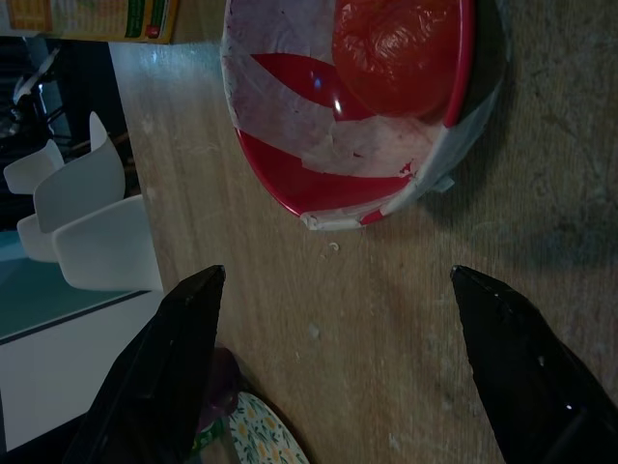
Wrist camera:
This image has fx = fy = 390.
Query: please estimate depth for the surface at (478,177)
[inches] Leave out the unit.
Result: 6.2
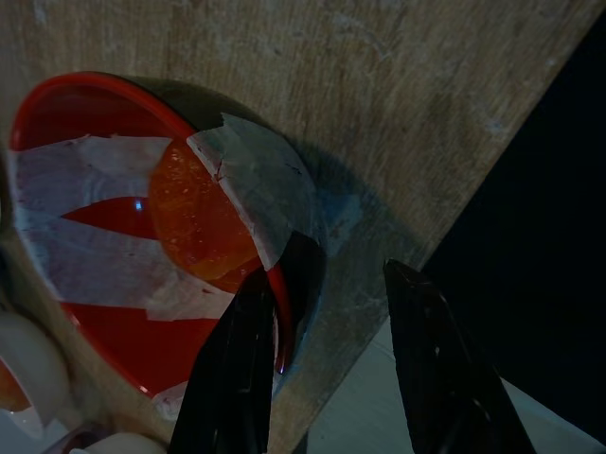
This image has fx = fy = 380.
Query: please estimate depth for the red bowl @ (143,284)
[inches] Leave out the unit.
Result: 6.9
